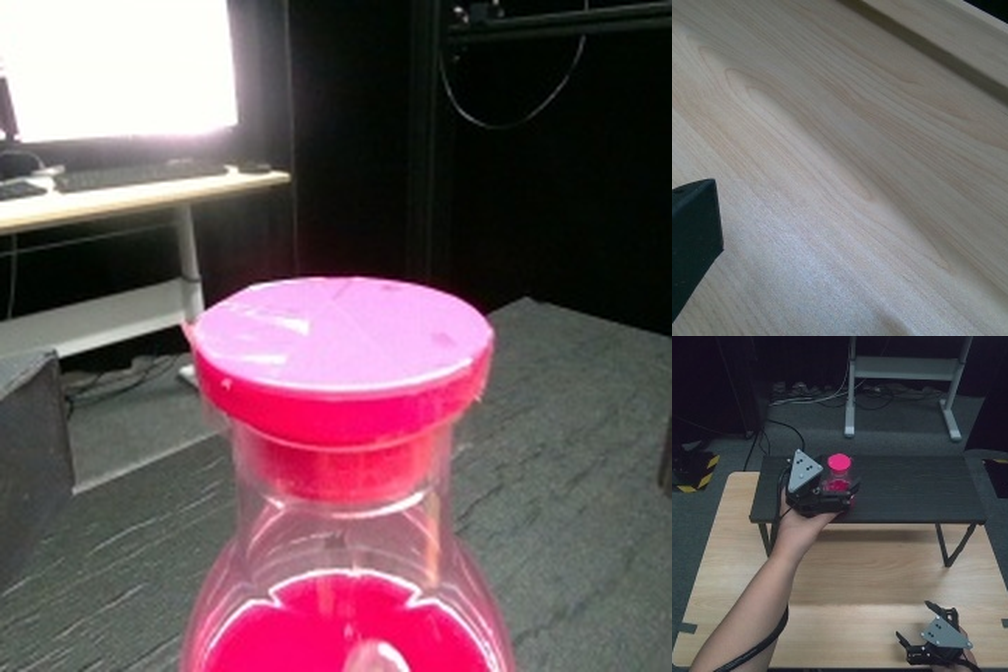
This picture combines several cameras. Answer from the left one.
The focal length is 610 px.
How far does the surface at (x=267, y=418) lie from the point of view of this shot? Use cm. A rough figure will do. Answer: Estimated at 7 centimetres.
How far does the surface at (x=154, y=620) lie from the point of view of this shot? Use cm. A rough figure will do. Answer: Estimated at 19 centimetres.
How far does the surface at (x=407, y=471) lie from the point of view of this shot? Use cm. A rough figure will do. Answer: Estimated at 8 centimetres.
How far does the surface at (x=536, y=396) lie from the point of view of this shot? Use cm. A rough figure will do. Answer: Estimated at 31 centimetres.
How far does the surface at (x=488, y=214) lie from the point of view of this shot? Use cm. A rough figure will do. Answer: Estimated at 140 centimetres.
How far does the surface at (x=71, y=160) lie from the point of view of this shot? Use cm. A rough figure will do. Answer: Estimated at 165 centimetres.
